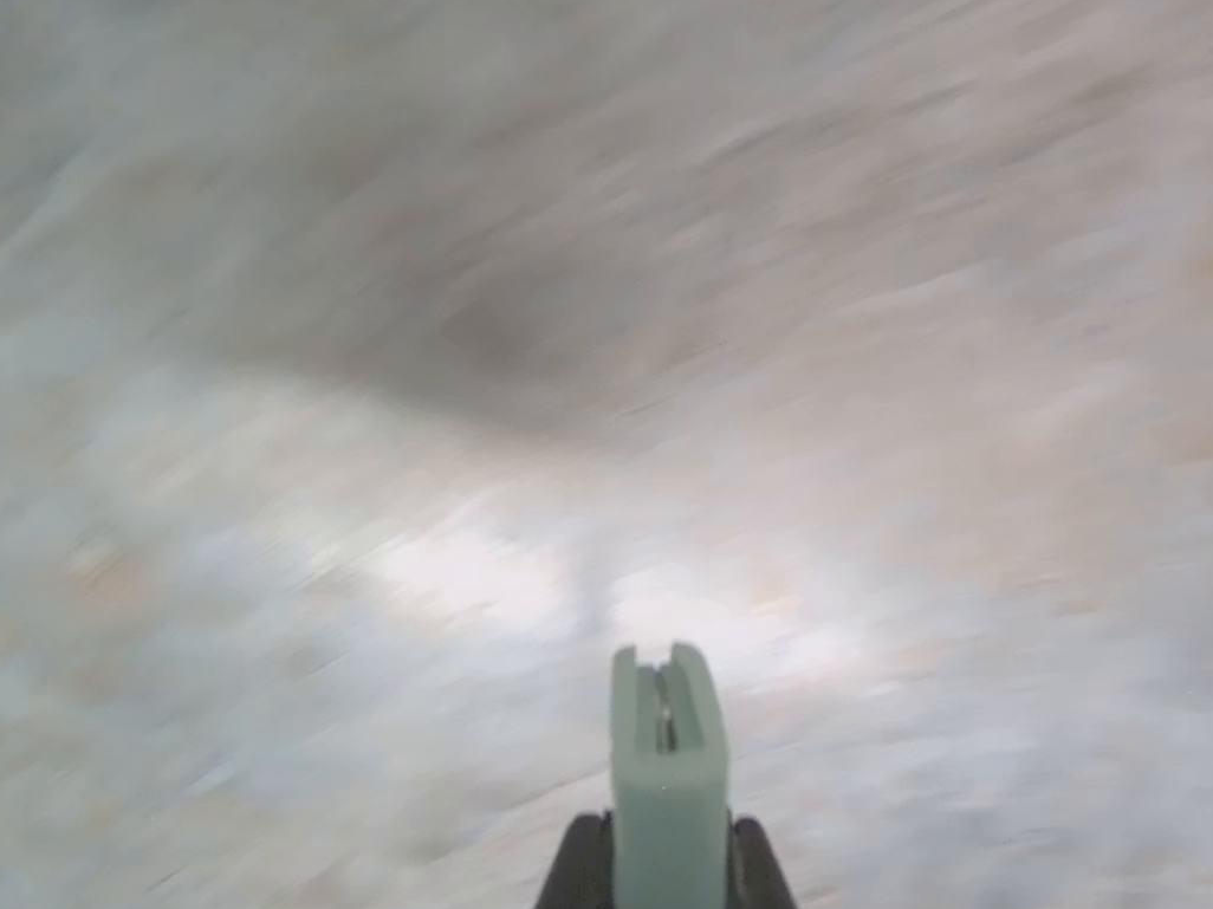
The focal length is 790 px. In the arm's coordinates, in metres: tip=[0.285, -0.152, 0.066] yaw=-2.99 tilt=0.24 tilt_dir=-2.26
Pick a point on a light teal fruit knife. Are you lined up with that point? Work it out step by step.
Light teal fruit knife: pixel (667, 761)
Where the gripper would land: (631, 603)
Error right in the image: about -0.004 m
Error up in the image: about 0.025 m (as if seen from straight overhead; perspective puts the point's pixel below the landing spot)
Image right, in the arm's axes = (cos(yaw), sin(yaw)) = (cos(-2.99), sin(-2.99)) = (-0.989, -0.151)
Image up, in the arm's axes = (-sin(yaw), cos(yaw)) = (0.151, -0.989)
Move = error right * image right + error up * image up = -0.004 * (-0.989, -0.151) + 0.025 * (0.151, -0.989) = (0.008, -0.024) m
Target = tip + move = (0.285, -0.152) + (0.008, -0.024) = (0.293, -0.176) m
Distance to move = sqrt(0.008^2 + (-0.024)^2) = 0.025 m
Lined up (within 0.02 m)? 0.025 >= 0.02, so no
